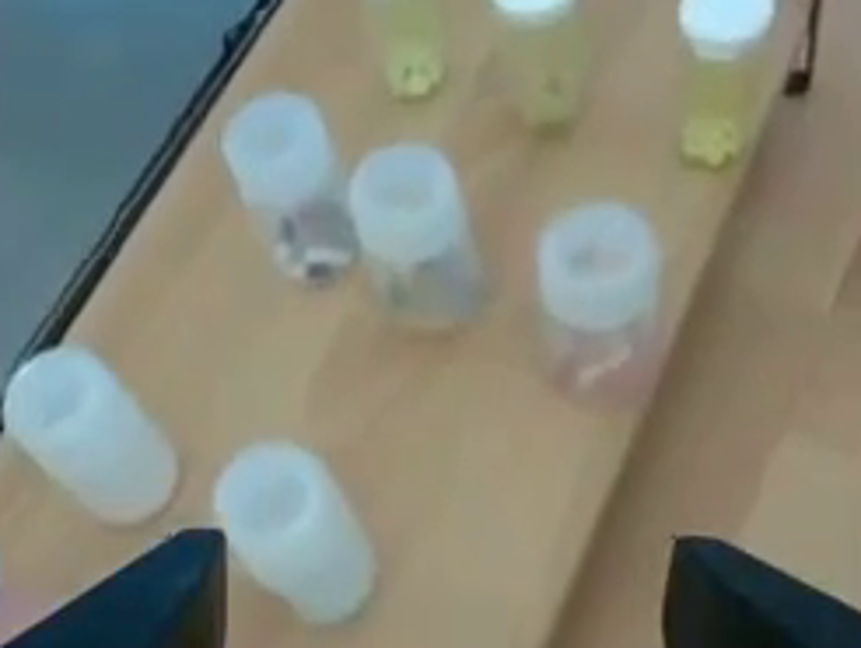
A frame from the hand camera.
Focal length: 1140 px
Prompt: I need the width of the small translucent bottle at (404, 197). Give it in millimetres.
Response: 31 millimetres wide.

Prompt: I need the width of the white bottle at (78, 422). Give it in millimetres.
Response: 32 millimetres wide.

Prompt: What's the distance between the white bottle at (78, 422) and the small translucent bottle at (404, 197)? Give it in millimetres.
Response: Around 113 millimetres.

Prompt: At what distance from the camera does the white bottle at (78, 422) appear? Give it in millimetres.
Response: Around 319 millimetres.

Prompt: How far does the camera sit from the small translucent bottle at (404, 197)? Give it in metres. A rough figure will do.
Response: It's 0.33 metres away.

